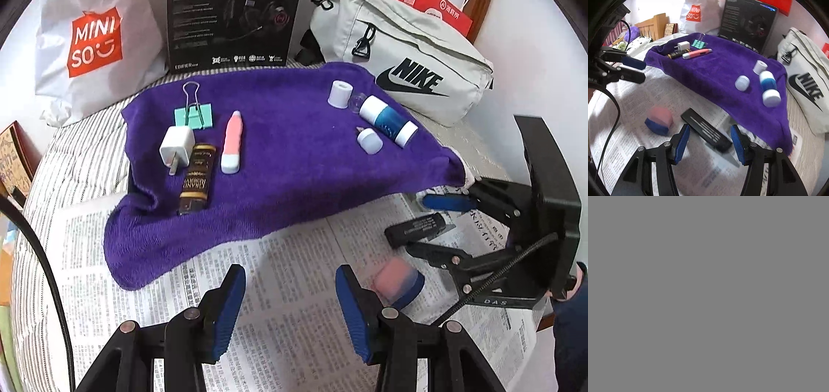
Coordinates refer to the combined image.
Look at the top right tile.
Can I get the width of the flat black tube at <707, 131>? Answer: About 21 millimeters
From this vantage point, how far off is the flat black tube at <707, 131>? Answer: About 116 millimeters
